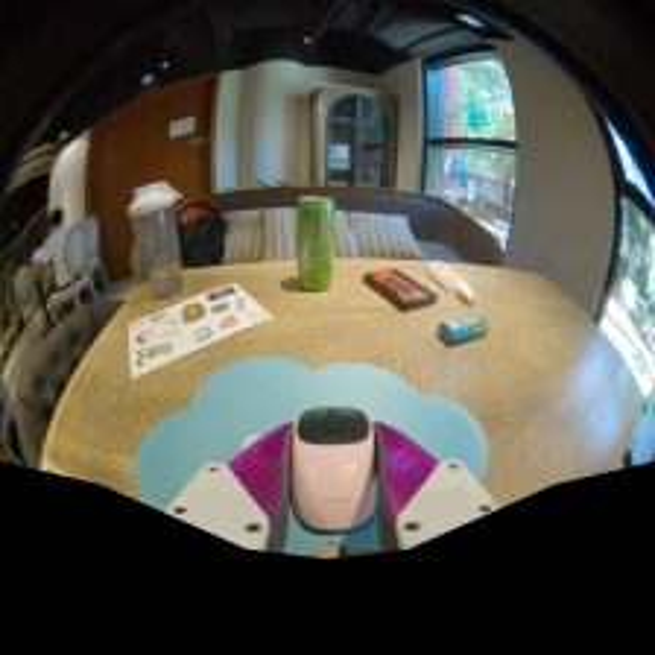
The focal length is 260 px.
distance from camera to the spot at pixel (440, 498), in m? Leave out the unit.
0.070

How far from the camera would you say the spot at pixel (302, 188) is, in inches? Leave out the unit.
52.1

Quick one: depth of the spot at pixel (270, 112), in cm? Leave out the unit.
190.4

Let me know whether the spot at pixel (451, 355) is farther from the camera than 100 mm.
Yes

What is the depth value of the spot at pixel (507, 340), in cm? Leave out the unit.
32.1

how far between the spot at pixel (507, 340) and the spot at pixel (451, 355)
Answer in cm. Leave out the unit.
12.2

